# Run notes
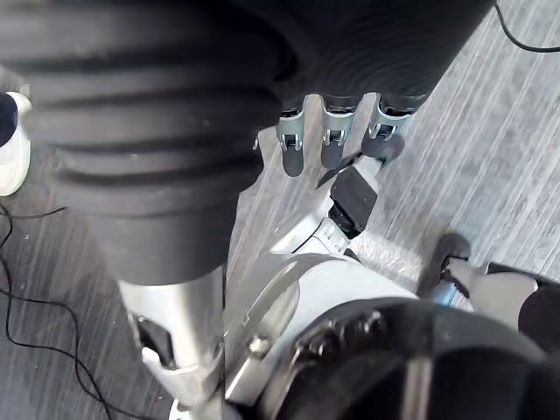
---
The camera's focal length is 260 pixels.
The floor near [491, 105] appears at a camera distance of 56.0 cm.
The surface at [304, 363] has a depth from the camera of 8.8 cm.
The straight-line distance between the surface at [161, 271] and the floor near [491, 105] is 74.8 cm.
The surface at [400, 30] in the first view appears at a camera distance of 6.3 cm.
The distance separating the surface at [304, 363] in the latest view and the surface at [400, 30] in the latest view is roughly 9.9 cm.
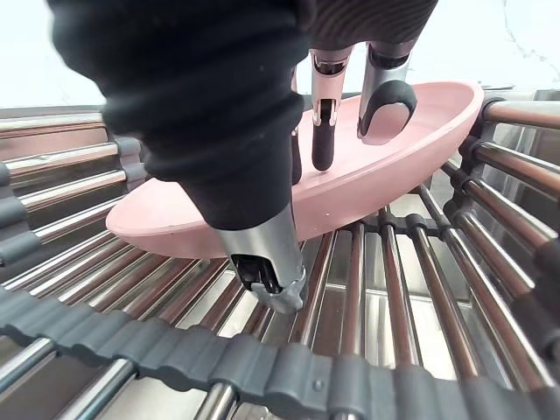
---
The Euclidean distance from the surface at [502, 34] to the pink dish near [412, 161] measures 40.5 cm.
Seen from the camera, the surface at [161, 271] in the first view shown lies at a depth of 6.2 cm.
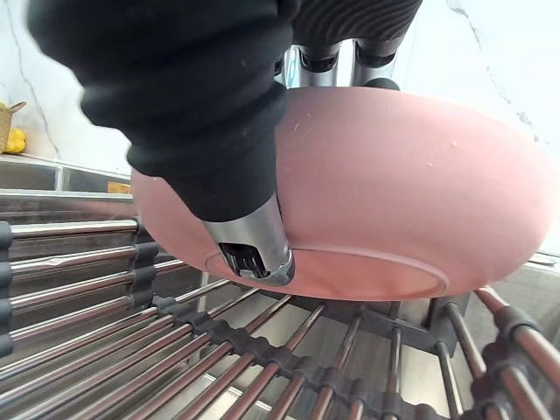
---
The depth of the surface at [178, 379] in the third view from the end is 8.5 cm.
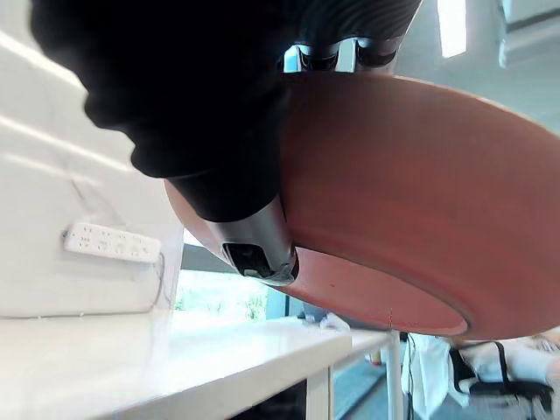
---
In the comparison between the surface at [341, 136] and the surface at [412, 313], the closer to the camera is the surface at [341, 136].
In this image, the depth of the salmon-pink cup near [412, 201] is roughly 7.1 cm.
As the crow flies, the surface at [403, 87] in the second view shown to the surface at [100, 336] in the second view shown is 15.0 cm.
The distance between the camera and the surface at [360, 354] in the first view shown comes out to 8.0 cm.
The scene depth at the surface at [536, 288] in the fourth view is 8.7 cm.
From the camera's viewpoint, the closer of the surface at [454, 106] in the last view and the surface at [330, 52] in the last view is the surface at [454, 106] in the last view.
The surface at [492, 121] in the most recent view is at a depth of 6.8 cm.
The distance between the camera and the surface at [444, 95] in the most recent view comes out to 6.8 cm.
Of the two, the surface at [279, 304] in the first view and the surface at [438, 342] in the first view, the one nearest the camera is the surface at [438, 342] in the first view.
